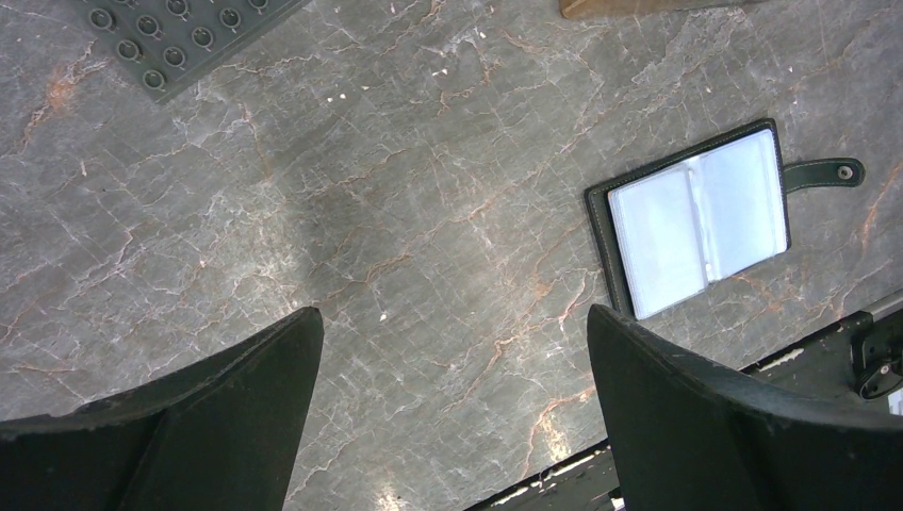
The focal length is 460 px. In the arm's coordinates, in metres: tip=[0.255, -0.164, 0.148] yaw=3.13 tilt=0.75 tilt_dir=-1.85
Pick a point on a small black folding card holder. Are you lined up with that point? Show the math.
Small black folding card holder: pixel (685, 199)
Where the gripper would land, going straight down: (399, 252)
Gap right in the picture ≈ 0.194 m
Gap up in the picture ≈ 0.029 m
Picture right, in the arm's axes = (cos(yaw), sin(yaw)) = (cos(3.13), sin(3.13)) = (-1.000, 0.012)
Picture up, in the arm's axes = (-sin(yaw), cos(yaw)) = (-0.012, -1.000)
Move = gap right * picture right + gap up * picture up = 0.194 * (-1.000, 0.012) + 0.029 * (-0.012, -1.000) = (-0.194, -0.027) m
Target = tip + move = (0.255, -0.164) + (-0.194, -0.027) = (0.061, -0.191) m
Length of the move = sqrt((-0.194)^2 + (-0.027)^2) = 0.196 m
Lined up (within 0.02 m)? 0.196 >= 0.02, so no
